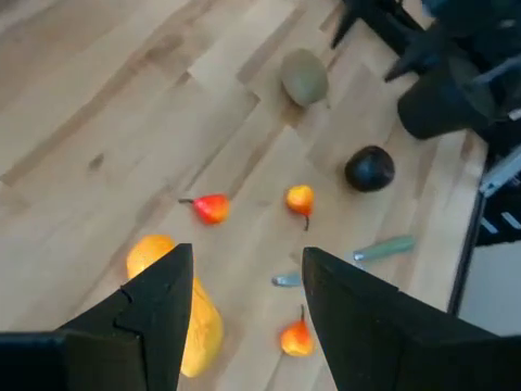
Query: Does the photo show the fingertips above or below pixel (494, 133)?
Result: below
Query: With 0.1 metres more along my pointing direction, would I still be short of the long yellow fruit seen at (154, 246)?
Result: yes
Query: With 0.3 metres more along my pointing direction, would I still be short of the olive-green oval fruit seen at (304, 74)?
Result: yes
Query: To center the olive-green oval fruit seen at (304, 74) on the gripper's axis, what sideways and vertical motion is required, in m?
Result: right by 0.102, up by 0.052
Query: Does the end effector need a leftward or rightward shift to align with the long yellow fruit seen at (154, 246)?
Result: left
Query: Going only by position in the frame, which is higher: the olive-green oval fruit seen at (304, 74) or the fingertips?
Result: the olive-green oval fruit seen at (304, 74)
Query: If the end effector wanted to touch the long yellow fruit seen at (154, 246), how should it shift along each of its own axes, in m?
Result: left by 0.062, down by 0.080, forward by 0.162
